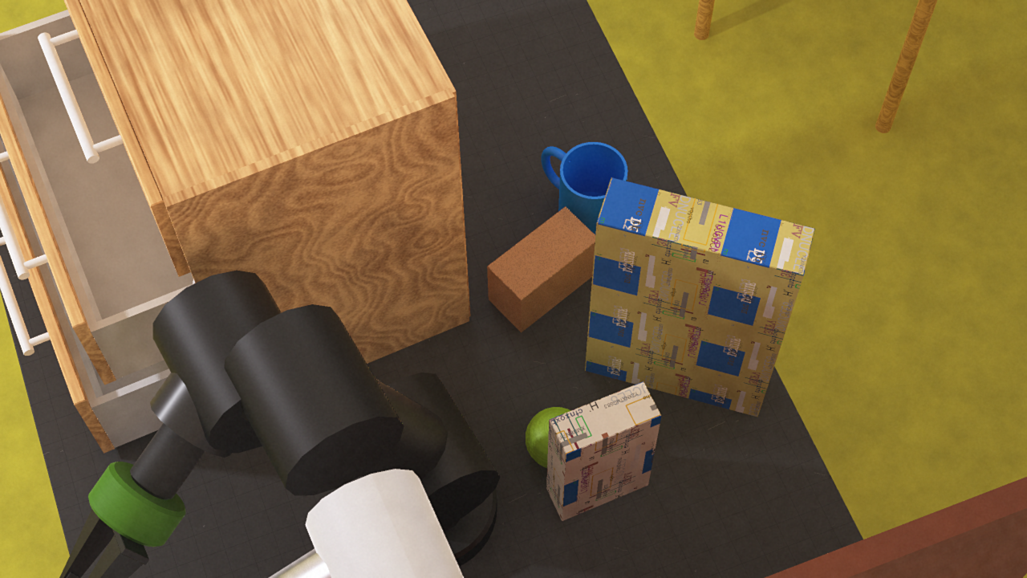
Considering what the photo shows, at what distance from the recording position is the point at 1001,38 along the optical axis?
295.6 cm

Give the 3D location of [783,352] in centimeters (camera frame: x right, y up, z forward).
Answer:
(45.3, -10.6, 265.2)

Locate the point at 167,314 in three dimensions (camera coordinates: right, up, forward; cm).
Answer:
(-28.7, -2.1, 131.3)

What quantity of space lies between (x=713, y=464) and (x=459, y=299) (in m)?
0.317

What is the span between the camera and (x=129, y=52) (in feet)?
4.521

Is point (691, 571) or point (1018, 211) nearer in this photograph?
point (691, 571)

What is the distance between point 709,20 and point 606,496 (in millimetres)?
1506

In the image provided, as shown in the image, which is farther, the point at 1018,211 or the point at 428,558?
the point at 1018,211

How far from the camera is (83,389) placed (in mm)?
1559

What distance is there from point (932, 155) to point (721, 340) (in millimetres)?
1431

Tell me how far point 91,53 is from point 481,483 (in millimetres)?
522

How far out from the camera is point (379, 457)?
1.292 meters

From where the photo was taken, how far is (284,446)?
122.2cm

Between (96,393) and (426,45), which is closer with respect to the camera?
(426,45)

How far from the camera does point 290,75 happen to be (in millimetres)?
1365

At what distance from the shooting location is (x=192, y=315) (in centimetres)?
130.2

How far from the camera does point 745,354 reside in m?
1.555

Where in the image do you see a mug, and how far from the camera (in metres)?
(585, 177), 1.771 metres
